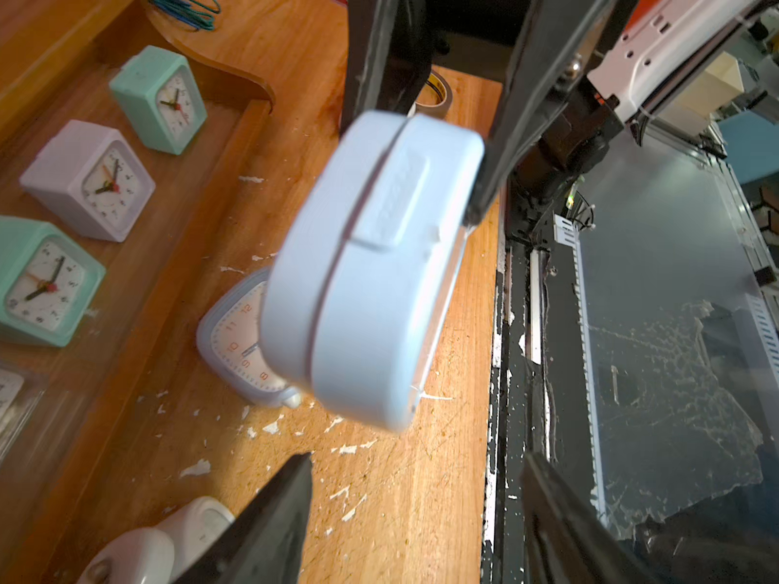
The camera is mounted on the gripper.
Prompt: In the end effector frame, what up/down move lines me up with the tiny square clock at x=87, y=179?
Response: 46 mm up

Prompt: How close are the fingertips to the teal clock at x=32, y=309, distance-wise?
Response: 255 mm

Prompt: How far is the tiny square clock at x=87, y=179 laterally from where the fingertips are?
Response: 223 mm to the left

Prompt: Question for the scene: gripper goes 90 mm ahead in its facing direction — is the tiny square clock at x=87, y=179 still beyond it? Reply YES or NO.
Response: YES

